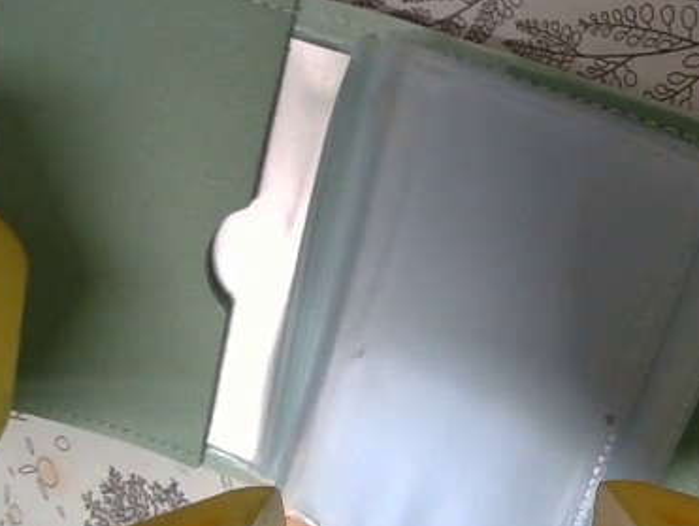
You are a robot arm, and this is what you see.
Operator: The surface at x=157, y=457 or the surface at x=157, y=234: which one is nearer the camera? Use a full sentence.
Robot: Depth-wise, of the surface at x=157, y=457 and the surface at x=157, y=234, the nearer is the surface at x=157, y=234.
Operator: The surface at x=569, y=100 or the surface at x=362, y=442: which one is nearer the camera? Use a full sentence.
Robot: Depth-wise, of the surface at x=569, y=100 and the surface at x=362, y=442, the nearer is the surface at x=569, y=100.
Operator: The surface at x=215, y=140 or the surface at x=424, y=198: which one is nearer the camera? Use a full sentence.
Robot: Depth-wise, of the surface at x=215, y=140 and the surface at x=424, y=198, the nearer is the surface at x=424, y=198.
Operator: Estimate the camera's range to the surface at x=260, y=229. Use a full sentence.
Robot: The distance from the camera to the surface at x=260, y=229 is 14.9 centimetres.
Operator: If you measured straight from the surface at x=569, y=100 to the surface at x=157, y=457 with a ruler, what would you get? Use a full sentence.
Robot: As the crow flies, the surface at x=569, y=100 to the surface at x=157, y=457 is 13.7 centimetres.
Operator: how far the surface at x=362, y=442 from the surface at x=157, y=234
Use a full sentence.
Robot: A straight line from the surface at x=362, y=442 to the surface at x=157, y=234 would be 5.9 centimetres long.
